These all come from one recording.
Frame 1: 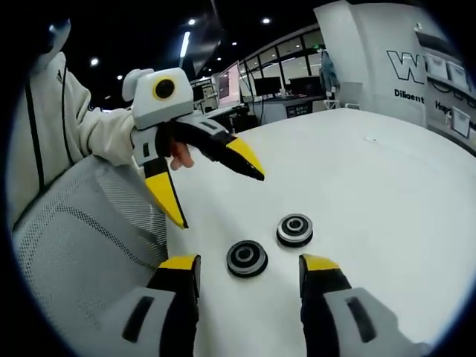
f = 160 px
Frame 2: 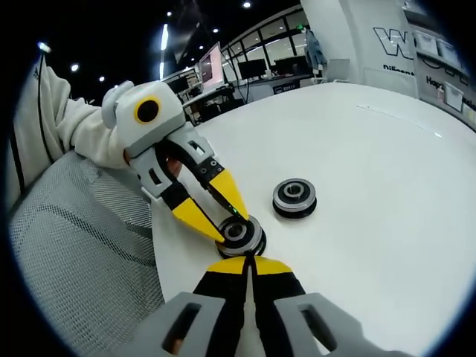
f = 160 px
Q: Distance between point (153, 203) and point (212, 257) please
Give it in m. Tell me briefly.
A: ~0.170 m
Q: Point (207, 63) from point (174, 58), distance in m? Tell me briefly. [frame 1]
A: 3.825 m or so.
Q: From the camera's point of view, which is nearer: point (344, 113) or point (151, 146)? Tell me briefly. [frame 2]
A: That would be point (151, 146).
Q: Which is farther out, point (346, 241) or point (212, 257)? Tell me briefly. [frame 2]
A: Point (212, 257) is more distant.
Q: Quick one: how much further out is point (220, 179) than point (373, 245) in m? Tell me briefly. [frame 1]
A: by 0.217 m
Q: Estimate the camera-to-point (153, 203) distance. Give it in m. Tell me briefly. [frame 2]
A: Point (153, 203) sits about 0.240 m away.
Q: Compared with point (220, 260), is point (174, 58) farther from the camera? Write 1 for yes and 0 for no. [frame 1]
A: 1
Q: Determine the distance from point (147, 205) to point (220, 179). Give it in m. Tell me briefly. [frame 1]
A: Best guess: 0.173 m.
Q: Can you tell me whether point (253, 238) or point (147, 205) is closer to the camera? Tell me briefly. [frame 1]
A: Point (253, 238) is nearer.
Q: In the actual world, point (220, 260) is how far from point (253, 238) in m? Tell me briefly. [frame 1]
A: About 0.050 m.
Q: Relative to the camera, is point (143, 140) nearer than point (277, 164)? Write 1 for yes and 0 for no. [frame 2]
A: 1
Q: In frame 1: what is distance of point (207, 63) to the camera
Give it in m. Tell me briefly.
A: It's about 0.658 m away.
